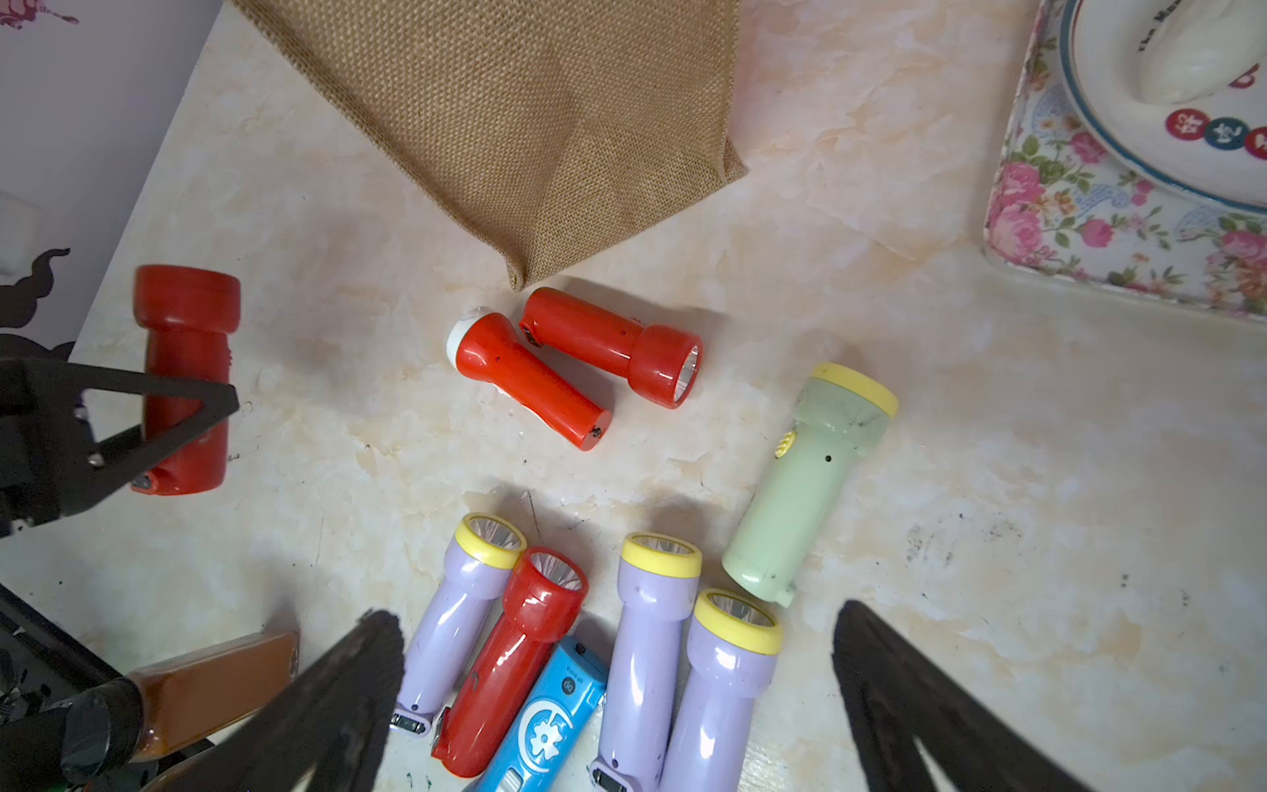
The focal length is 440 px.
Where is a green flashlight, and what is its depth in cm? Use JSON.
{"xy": [842, 410], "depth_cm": 23.1}
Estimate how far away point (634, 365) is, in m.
0.269
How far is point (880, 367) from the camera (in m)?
0.270
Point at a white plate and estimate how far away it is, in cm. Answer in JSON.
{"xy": [1106, 28], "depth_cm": 25.6}
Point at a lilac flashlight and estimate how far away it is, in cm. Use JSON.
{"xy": [657, 579], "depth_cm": 23.7}
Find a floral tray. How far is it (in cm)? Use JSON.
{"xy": [1079, 221], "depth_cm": 25.3}
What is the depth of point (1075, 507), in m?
0.231
